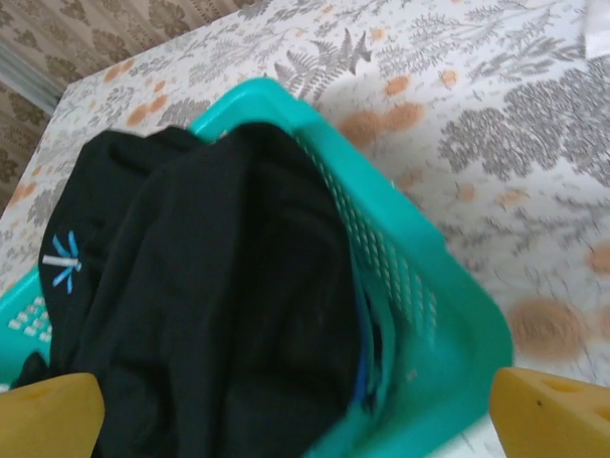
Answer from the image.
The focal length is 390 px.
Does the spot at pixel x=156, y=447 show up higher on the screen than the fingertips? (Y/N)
N.
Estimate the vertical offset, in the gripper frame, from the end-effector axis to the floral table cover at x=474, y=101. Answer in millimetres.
Move the gripper 40 millimetres up.
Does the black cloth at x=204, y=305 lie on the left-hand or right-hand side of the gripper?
Should be left.
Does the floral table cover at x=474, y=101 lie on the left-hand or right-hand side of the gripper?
Should be right.
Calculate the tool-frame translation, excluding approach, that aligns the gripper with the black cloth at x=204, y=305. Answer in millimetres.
You'd move 41 millimetres left and 34 millimetres down.
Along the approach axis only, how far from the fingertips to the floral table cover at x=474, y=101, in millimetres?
It's 259 millimetres.
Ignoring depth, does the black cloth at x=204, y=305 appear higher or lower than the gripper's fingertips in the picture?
In the picture, the black cloth at x=204, y=305 appears higher than the gripper's fingertips.
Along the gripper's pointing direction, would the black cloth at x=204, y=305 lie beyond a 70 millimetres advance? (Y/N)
Y.
